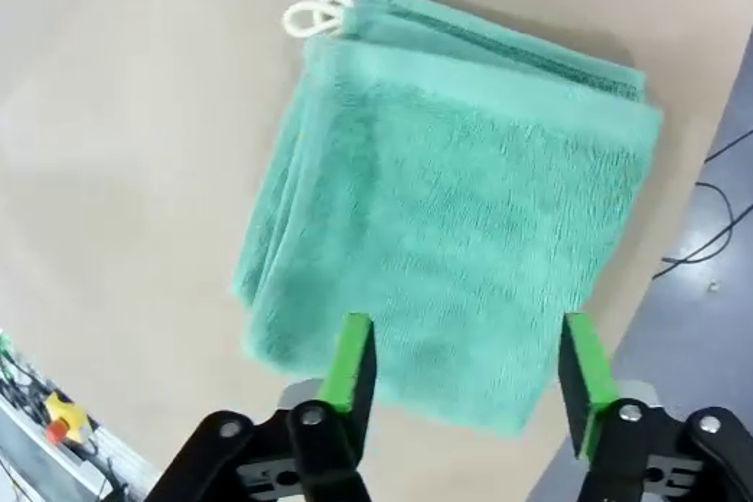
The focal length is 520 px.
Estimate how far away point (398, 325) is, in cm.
26.2
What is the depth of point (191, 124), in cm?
33.3
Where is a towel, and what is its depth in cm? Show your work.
Position in the image: (453, 209)
Edge pixels: (384, 400), (502, 26)
Size in pixels = sqrt((502 - 384)^2 + (400 - 26)^2) = 392 px
True size: about 20.3 cm
Depth = focal length * true size / size in pixels = 520 * 20.3 / 392 = 26.9 cm
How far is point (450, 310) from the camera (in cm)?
26.0
